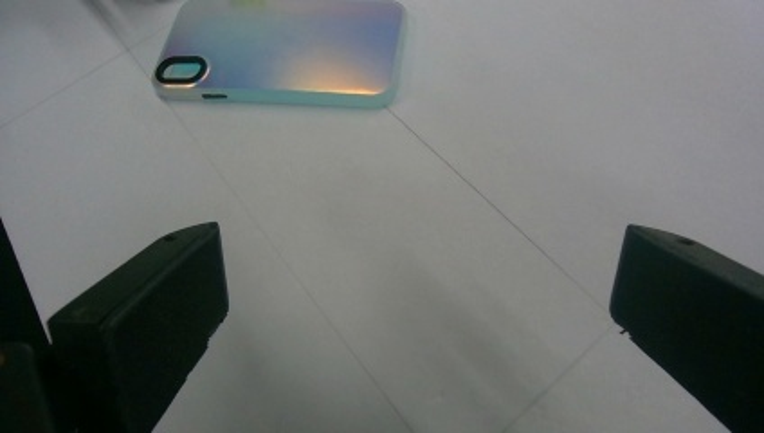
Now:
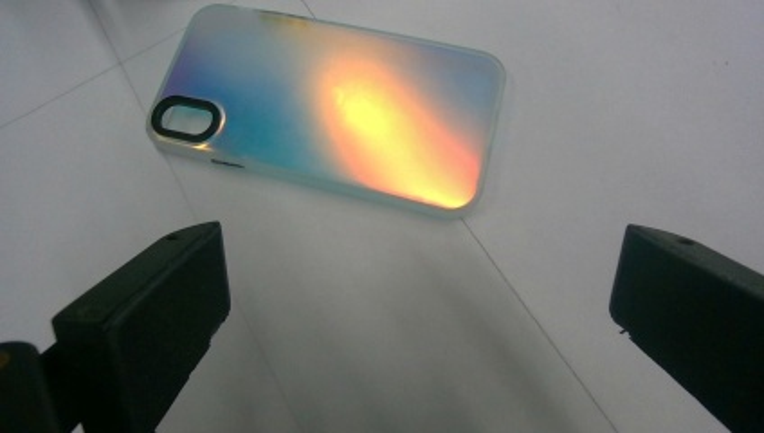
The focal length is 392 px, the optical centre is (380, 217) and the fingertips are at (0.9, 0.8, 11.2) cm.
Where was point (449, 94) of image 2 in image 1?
[367, 28]
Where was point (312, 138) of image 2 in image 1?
[273, 67]
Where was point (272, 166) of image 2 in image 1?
[247, 89]
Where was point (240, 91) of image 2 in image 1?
[219, 47]
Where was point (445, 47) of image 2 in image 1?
[363, 3]
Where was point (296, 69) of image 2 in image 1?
[258, 28]
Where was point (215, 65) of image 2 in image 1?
[199, 34]
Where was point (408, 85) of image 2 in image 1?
[337, 27]
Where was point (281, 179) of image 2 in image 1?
[256, 102]
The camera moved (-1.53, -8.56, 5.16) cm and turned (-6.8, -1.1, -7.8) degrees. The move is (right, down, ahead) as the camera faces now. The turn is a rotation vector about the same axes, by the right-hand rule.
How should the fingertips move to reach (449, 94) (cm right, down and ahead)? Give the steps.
Same point in image 1: (367, 28)
Lens distortion: small
With the camera's turn undone = (367, 28) rotated by (6.8, 1.1, 7.8) degrees = (405, -33)
Disparity in y = -33 - 94 = -127 px
Pixels from centre = -33 - 217 = -250 px
Depth = (focal length × move down - pixels from centre × move ahead) / disparity = (392 × (-8.56) - (-250) × 5.16) / (-127) = (-3355.52 - (-1290)) / (-127) = -2065.52 / (-127) = 16.3 cm
Right of the camera = (x - centre x) × depth / focal length = (449 - 380) × 16.3 / 392 = 2.9 cm
Down from the camera = (y - centre y) × depth / focal length = (94 - 217) × 16.3 / 392 = -5.1 cm
From the fingertips = (right, down, depth) - fingertips = (2.9, -5.1, 16.3) - (0.9, 0.8, 11.2) = (2.0, -5.9, 5.1) cm
Between the fingers? no
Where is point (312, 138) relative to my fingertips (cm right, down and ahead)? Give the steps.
Same point in image 1: (273, 67)
Lens distortion: small
With the camera's turn undone = (273, 67) rotated by (6.8, 1.1, 7.8) degrees = (301, -2)
Disparity in y = -2 - 138 = -140 px
Pixels from centre = -2 - 217 = -219 px
Depth = (focal length × move down - pixels from centre × move ahead) / disparity = (392 × (-8.56) - (-219) × 5.16) / (-140) = (-3355.52 - (-1130.04)) / (-140) = -2225.48 / (-140) = 15.9 cm
Right of the camera = (x - centre x) × depth / focal length = (312 - 380) × 15.9 / 392 = -2.8 cm
Down from the camera = (y - centre y) × depth / focal length = (138 - 217) × 15.9 / 392 = -3.2 cm
From the fingertips = (right, down, depth) - fingertips = (-2.8, -3.2, 15.9) - (0.9, 0.8, 11.2) = (-3.7, -4.0, 4.7) cm
Between the fingers? no
